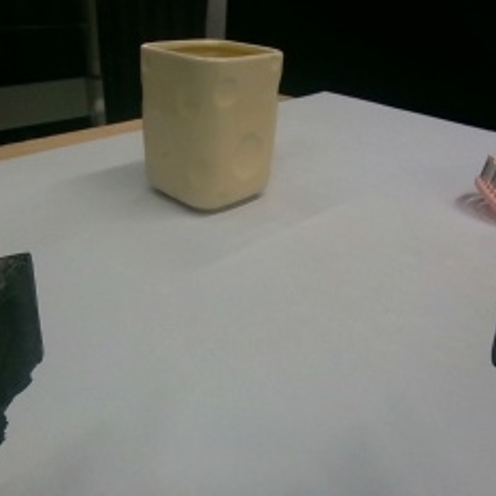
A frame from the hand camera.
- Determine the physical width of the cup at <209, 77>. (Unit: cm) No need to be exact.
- 10 cm
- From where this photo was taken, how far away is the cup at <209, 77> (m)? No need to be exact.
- 0.29 m
